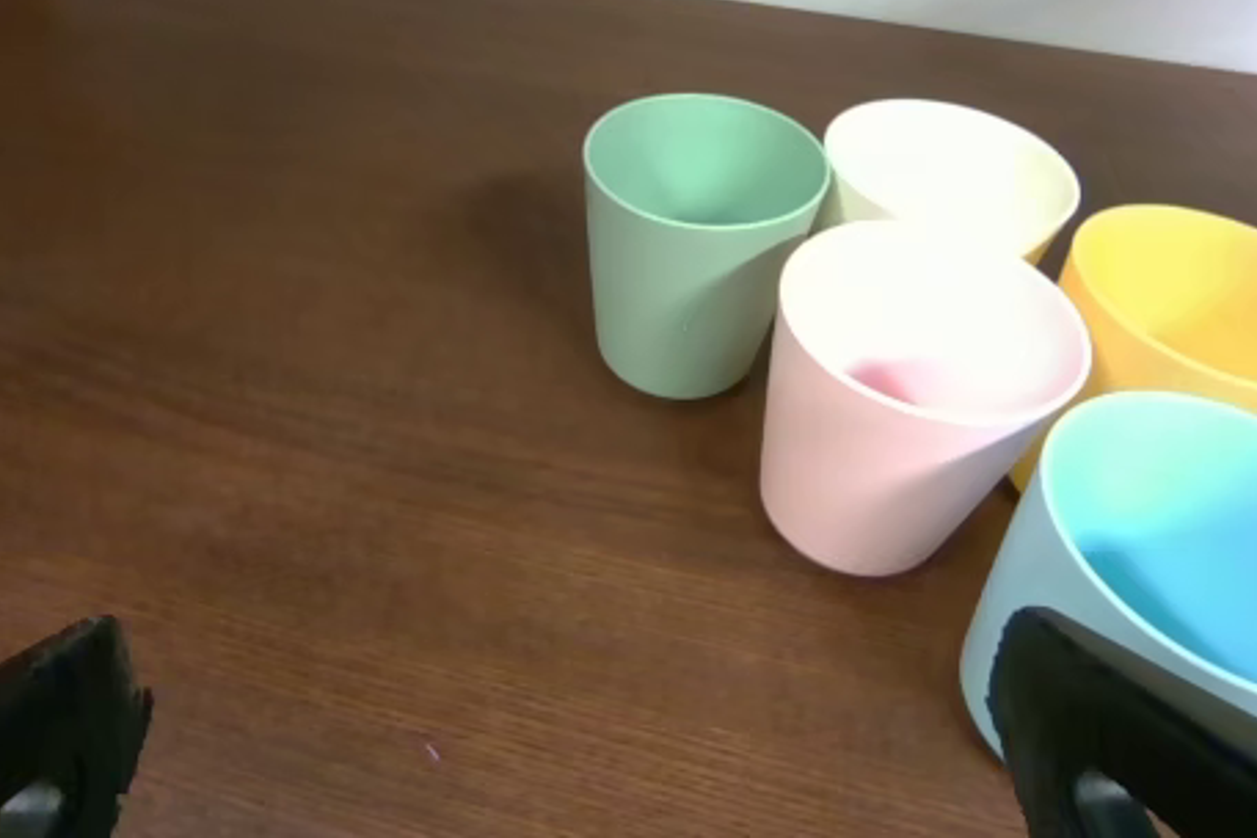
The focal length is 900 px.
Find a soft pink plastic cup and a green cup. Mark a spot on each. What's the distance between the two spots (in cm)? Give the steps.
Soft pink plastic cup: at (933, 354), depth ~ 27.0 cm
Green cup: at (704, 164), depth ~ 31.1 cm
Gap across the image ~ 9.1 cm
Depth gap = 31.1 - 27.0 = 4.1 cm
Distance = sqrt(gap across the image**2 + depth gap**2) = sqrt(9.1**2 + 4.1**2) = 10.0 cm
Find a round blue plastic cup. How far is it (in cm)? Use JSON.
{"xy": [1208, 538], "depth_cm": 22.0}
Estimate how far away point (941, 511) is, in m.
0.24
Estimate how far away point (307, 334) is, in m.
0.33
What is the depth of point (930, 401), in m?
0.28
